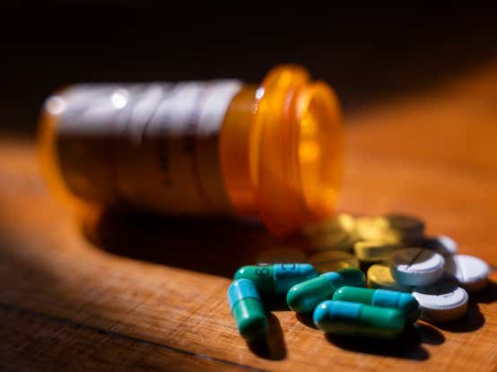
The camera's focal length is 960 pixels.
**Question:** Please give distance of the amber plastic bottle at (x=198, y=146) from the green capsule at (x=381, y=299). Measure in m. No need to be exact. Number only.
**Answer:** 0.05

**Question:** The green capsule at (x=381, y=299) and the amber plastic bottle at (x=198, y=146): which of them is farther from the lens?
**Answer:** amber plastic bottle

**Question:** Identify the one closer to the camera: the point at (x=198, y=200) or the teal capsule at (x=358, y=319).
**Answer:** teal capsule at (x=358, y=319)

